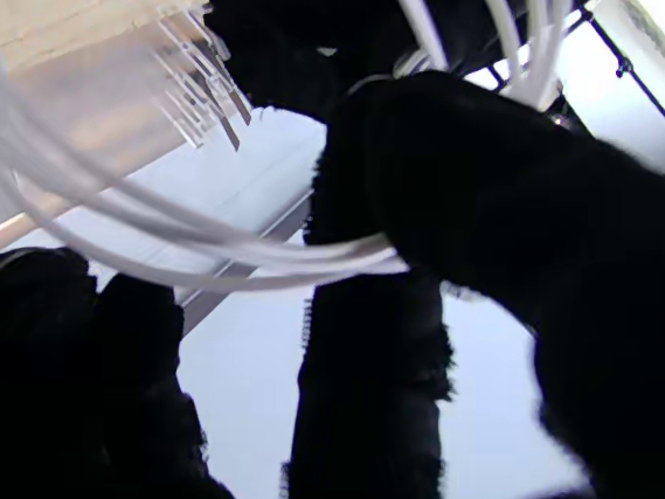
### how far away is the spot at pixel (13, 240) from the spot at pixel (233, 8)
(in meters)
0.406 meters.

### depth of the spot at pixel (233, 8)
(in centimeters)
21.4 centimeters.

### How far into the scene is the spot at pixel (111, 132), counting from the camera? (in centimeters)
65.7 centimeters.

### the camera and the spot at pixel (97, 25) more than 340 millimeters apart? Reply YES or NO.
YES.

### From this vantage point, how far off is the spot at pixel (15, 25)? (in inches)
17.5 inches.

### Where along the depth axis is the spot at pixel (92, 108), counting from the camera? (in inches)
25.5 inches.

